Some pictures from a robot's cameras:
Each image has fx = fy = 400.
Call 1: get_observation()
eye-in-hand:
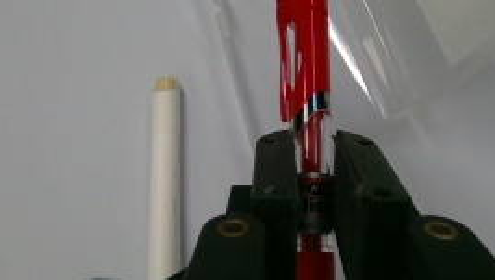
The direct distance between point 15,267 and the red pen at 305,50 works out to 155 millimeters.
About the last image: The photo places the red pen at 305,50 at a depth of 97 millimeters.
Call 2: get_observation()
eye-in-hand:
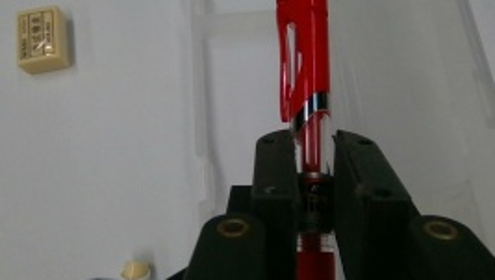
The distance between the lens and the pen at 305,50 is 96 millimeters.
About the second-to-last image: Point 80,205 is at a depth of 182 millimeters.
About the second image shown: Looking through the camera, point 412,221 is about 70 millimeters away.
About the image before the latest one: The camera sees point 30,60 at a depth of 212 millimeters.
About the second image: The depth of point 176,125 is 211 millimeters.
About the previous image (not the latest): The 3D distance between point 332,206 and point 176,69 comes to 134 millimeters.
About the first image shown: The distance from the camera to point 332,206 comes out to 93 millimeters.
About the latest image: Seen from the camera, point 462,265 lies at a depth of 59 millimeters.
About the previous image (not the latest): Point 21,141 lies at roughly 196 millimeters from the camera.
